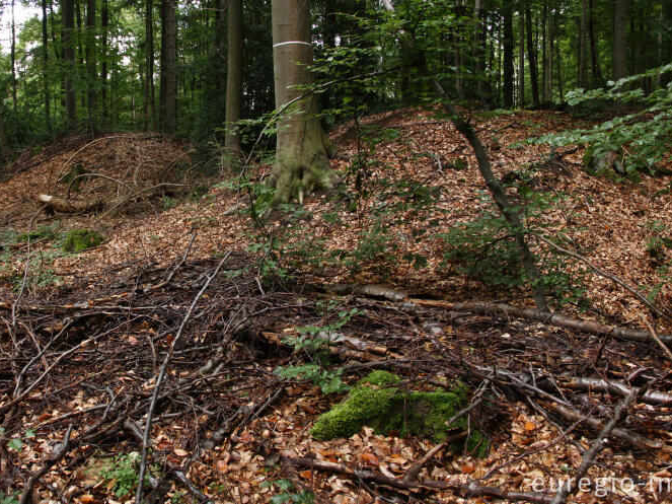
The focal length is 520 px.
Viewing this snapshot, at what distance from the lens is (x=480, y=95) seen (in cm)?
502

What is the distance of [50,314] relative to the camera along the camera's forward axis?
496 centimetres

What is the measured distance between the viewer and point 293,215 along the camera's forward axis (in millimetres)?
5474

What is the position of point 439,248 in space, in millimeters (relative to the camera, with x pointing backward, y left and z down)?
(-6828, -1309, -38)

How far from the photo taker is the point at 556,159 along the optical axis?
30.4ft

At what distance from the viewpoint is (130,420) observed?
137 inches

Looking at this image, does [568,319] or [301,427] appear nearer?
[301,427]

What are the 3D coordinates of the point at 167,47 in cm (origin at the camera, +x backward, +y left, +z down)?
(-1532, 517, -627)

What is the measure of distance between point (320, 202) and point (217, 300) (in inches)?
96.3

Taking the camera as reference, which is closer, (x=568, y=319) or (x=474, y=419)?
(x=474, y=419)

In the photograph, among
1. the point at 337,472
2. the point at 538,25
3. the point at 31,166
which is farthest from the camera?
the point at 538,25

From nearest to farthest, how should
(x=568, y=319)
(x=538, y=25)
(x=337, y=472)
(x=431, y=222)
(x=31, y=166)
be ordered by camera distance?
(x=337, y=472) → (x=568, y=319) → (x=431, y=222) → (x=31, y=166) → (x=538, y=25)

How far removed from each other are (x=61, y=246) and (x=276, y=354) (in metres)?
5.81

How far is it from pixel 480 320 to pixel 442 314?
351 mm

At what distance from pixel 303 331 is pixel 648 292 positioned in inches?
187

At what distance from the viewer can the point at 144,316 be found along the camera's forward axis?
5.05 metres

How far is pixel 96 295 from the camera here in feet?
18.7

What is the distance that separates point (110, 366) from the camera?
14.1 ft

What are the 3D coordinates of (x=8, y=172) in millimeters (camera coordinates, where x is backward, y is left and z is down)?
(-14361, 9725, -2352)

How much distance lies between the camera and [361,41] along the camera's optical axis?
4349 millimetres

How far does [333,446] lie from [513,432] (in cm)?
113

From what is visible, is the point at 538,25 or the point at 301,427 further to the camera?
the point at 538,25

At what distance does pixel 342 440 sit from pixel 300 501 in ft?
2.48
